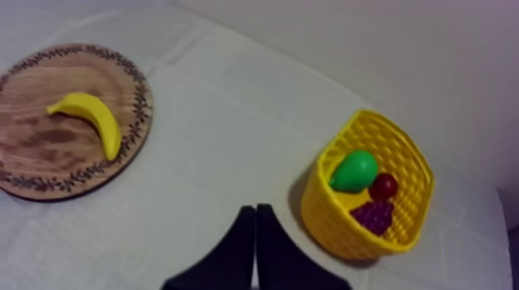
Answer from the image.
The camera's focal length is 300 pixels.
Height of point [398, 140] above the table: 9 centimetres.
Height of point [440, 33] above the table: 22 centimetres.
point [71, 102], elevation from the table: 3 centimetres.
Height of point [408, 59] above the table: 13 centimetres.
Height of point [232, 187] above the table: 0 centimetres.
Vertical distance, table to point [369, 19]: 16 centimetres.
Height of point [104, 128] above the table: 3 centimetres.
